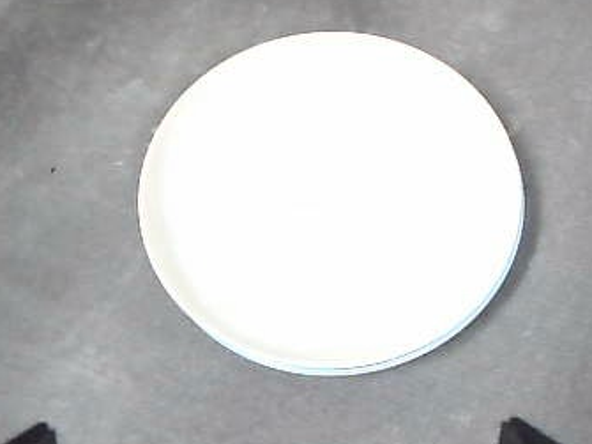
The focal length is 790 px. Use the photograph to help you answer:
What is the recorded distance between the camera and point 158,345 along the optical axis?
0.428 m

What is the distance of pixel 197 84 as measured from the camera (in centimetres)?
48.9

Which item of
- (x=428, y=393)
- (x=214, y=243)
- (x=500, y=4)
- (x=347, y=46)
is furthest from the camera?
(x=500, y=4)

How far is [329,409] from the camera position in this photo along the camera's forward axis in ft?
1.317

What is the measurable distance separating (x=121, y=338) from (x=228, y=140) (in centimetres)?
13.3

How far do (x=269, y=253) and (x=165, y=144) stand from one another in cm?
9.6

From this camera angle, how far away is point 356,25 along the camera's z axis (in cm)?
51.9

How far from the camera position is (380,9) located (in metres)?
0.523

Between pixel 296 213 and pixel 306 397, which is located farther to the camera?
pixel 296 213

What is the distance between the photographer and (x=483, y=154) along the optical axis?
0.442 m

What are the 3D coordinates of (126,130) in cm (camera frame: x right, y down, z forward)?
(-10.6, -5.7, 49.8)

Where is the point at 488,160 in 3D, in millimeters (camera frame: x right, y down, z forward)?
(105, -34, 439)

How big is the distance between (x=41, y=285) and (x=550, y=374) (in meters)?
0.280

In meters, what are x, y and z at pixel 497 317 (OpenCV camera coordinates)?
(0.105, 0.050, 0.415)

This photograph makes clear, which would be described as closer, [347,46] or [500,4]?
[347,46]

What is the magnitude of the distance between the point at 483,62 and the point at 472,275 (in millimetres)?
151

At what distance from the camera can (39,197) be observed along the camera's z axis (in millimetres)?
480

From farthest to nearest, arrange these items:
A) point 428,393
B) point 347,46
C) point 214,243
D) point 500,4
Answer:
point 500,4
point 347,46
point 214,243
point 428,393

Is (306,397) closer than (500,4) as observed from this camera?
Yes

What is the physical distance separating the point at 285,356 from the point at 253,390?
0.027m

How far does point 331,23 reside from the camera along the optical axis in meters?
0.522

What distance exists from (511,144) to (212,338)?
204 mm

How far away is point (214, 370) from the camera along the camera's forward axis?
1.371 feet
